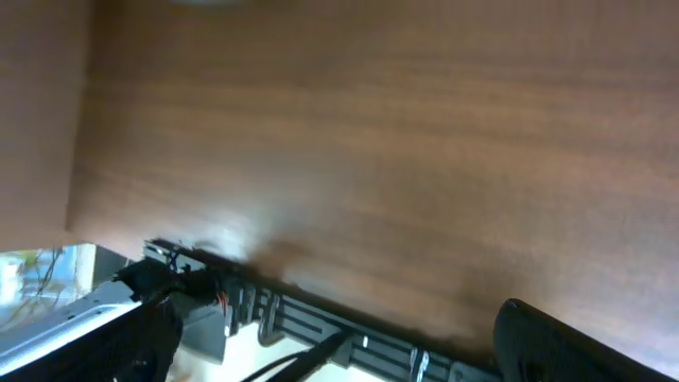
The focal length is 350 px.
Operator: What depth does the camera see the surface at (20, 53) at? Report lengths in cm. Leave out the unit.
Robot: 75.5
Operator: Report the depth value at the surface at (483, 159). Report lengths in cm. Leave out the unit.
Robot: 42.0
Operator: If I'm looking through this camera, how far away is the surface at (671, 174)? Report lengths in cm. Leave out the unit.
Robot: 33.8
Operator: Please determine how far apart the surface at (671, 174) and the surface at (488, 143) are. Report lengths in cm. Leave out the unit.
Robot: 17.2
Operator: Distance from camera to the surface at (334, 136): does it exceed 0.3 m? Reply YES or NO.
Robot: YES.
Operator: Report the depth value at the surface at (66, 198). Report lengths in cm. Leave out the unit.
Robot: 87.2
